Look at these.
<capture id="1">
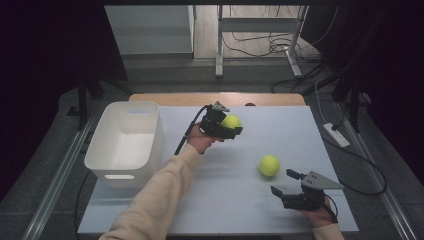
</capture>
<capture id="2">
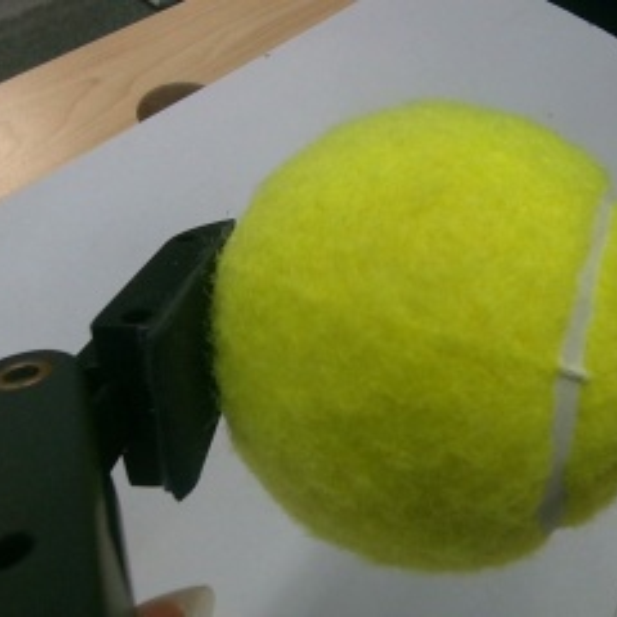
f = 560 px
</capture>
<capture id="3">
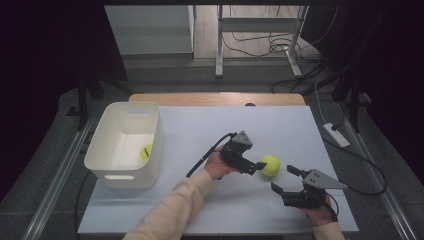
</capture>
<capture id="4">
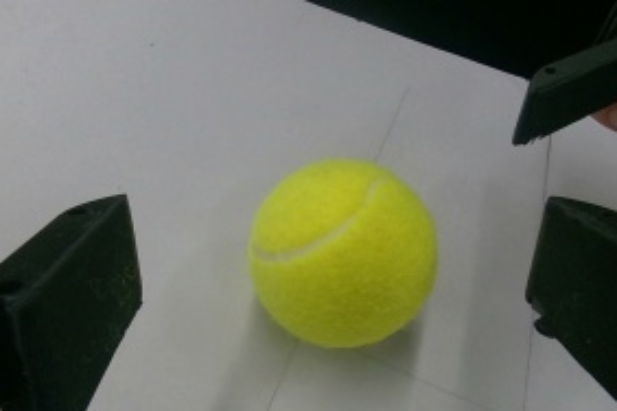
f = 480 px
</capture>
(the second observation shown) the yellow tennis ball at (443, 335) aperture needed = 1.9 inches
